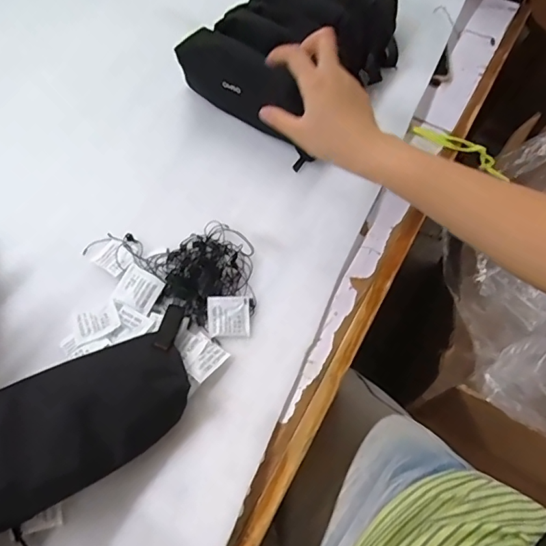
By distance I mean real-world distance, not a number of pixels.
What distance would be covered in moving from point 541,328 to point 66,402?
598 millimetres

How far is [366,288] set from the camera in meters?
0.490

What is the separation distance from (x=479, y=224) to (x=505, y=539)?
0.254m

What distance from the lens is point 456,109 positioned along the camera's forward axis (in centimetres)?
63.8

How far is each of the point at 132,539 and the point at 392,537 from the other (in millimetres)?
223

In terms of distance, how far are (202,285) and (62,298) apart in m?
0.144

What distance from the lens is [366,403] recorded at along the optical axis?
53.9 cm

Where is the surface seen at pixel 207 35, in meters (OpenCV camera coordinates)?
(-0.078, -0.280, 0.548)

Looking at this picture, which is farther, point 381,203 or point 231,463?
point 381,203

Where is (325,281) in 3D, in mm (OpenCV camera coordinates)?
(56, 9, 495)

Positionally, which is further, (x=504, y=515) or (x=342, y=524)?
(x=342, y=524)

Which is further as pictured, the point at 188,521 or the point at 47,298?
the point at 47,298

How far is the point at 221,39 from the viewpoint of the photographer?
539 millimetres

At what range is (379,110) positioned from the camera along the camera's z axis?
60.5cm

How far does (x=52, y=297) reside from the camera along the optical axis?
47.6 centimetres

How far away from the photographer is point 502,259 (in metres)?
0.391

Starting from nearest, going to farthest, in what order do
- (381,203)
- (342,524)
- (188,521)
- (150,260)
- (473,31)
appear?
1. (188,521)
2. (342,524)
3. (150,260)
4. (381,203)
5. (473,31)

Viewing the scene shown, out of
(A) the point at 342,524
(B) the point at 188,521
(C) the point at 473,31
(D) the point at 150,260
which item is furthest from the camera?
(C) the point at 473,31

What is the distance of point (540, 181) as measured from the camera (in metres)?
0.782

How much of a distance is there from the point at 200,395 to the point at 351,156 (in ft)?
0.858

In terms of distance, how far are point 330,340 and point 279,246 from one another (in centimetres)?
11.8

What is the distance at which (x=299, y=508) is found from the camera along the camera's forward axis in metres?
0.448

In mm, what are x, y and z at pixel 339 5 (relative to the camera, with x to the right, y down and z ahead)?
(84, -339, 587)
